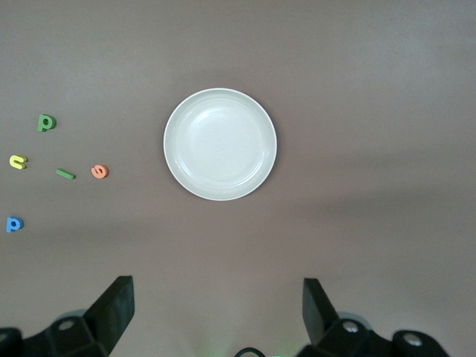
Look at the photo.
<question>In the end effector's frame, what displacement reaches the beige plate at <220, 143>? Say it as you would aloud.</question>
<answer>Twenty-one millimetres to the left, eighty-two millimetres up, three hundred sixty-nine millimetres forward.</answer>
